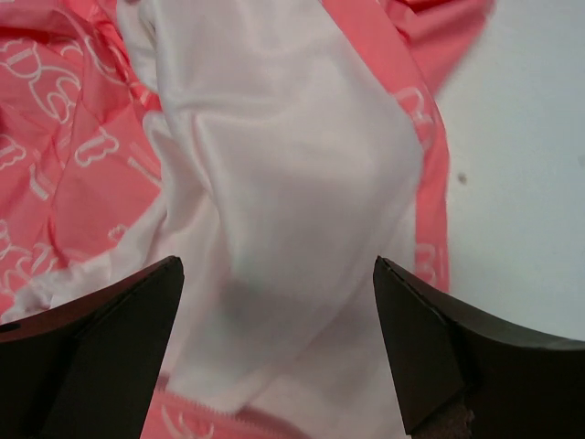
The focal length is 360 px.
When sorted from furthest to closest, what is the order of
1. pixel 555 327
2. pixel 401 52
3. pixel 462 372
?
1. pixel 555 327
2. pixel 401 52
3. pixel 462 372

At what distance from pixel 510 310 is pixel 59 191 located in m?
0.33

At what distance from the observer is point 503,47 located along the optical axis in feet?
0.74

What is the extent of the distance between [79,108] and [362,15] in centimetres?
19.7

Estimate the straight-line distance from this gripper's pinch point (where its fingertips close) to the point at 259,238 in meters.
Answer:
0.07

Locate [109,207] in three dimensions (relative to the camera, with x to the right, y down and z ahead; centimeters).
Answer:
(-13.1, -1.3, 25.4)

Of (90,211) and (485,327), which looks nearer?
(485,327)

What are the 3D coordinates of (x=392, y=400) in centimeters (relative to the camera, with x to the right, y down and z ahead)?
(7.2, 12.6, 25.5)

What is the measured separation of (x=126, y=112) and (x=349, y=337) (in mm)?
224

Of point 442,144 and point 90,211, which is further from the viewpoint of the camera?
point 90,211

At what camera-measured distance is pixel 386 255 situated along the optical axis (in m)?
0.23

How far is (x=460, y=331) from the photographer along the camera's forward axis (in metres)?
0.07

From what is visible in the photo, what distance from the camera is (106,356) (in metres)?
0.09

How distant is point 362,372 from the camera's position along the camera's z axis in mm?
257

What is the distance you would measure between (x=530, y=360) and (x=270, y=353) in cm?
20.9

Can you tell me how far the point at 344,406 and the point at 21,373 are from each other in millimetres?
242

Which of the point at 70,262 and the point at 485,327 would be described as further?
the point at 70,262

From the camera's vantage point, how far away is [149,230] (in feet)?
0.77

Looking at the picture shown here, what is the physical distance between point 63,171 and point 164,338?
0.654 ft

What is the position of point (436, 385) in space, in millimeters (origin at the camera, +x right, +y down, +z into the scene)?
(34, 39, 85)

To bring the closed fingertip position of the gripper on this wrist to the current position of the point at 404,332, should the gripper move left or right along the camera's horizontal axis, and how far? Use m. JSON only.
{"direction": "right", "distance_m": 0.040}

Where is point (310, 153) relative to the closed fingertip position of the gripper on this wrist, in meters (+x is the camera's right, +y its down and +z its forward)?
(0.017, -0.059, 0.064)

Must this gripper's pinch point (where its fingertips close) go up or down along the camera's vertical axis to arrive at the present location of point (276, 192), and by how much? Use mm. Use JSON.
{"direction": "up", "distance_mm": 36}

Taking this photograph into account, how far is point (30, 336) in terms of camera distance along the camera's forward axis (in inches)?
2.58

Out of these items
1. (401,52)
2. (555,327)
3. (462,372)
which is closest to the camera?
(462,372)

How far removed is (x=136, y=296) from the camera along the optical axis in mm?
104

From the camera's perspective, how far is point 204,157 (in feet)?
0.69
